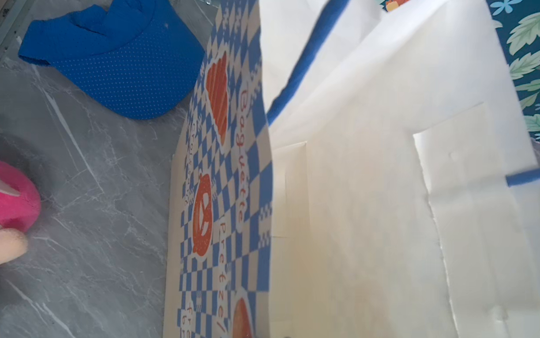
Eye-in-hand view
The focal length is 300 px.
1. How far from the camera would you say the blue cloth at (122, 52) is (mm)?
342 mm.
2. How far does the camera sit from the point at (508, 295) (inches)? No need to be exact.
6 in.
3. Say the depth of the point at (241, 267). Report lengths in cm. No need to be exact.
10 cm.
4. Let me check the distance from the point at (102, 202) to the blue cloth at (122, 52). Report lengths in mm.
163 mm.
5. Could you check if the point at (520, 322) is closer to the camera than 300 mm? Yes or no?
Yes.
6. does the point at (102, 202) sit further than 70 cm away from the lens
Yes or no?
No.
